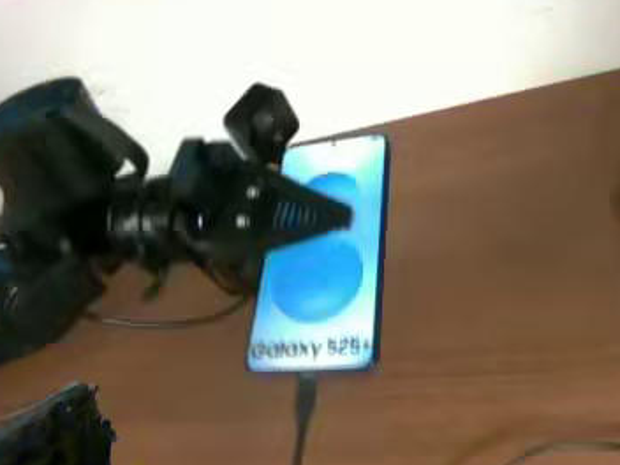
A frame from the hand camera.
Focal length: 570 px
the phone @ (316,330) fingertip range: 8.7 inches
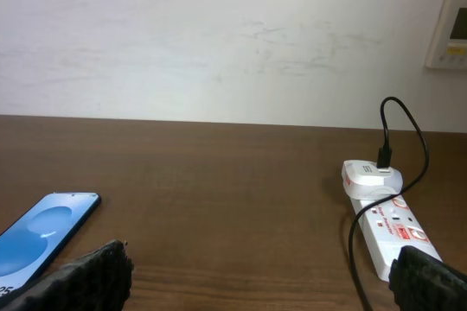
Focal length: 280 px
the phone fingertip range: 13.1 inches
